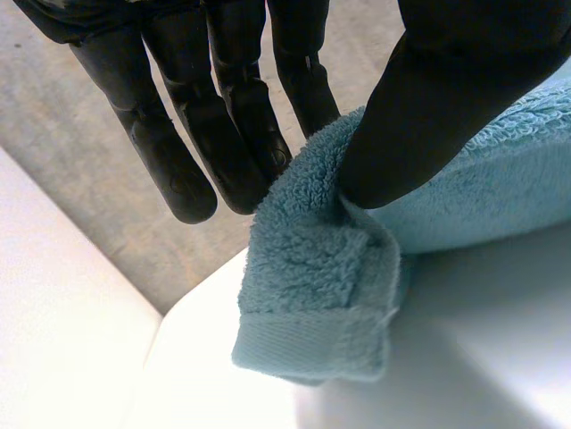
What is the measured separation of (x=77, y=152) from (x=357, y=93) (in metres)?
0.485

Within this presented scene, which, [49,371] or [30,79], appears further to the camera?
[30,79]

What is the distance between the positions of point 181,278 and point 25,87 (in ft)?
1.283

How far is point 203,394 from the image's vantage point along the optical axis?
1.043ft

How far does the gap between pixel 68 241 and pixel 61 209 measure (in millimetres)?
80

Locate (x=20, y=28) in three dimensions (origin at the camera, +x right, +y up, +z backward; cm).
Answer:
(-40.1, 28.5, -52.4)

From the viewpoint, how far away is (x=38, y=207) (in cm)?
52.0

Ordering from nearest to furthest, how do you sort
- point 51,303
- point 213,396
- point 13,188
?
point 213,396, point 51,303, point 13,188

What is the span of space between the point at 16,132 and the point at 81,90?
0.122m

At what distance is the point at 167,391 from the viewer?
0.368 m

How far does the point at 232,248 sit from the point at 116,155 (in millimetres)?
251

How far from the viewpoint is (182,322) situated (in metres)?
0.526

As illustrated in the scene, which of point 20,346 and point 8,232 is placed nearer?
point 20,346

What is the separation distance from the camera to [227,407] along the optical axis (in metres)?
0.279

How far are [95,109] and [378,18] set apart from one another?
50.1 cm

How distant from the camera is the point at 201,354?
389 mm

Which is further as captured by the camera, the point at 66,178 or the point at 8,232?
the point at 66,178

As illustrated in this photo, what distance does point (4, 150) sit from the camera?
1.783ft

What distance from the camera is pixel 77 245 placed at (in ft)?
1.769

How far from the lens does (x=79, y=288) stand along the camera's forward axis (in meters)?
0.478

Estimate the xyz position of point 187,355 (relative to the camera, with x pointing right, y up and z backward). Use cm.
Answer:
(-11.6, -16.3, -41.2)

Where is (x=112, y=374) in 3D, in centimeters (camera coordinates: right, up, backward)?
(-20.9, -18.9, -41.9)

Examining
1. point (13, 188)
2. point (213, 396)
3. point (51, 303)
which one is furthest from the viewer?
point (13, 188)
